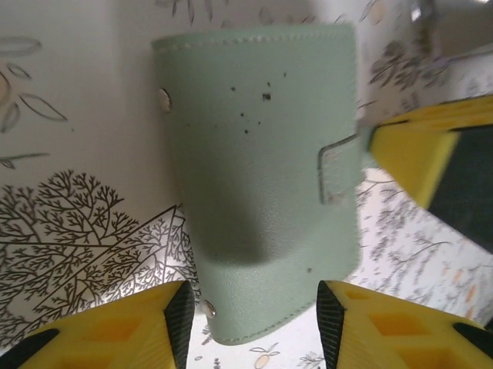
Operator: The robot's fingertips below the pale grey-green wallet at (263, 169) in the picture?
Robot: Yes
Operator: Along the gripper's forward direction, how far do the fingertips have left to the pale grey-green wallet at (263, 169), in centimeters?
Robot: Approximately 1.6 cm
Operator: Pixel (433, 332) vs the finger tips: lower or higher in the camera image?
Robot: Lower
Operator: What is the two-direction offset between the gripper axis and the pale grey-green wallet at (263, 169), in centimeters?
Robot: Right 0.2 cm / up 3.6 cm
